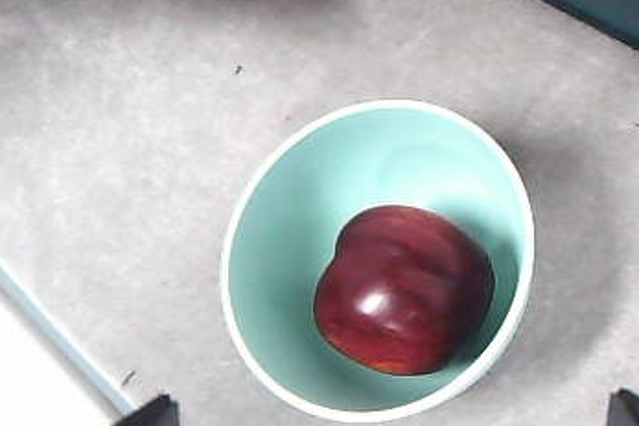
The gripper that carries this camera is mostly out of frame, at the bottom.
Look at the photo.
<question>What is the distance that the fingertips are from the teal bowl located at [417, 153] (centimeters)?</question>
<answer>22.0</answer>
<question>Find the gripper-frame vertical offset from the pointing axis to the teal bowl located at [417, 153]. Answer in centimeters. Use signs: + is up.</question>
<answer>-2.4</answer>
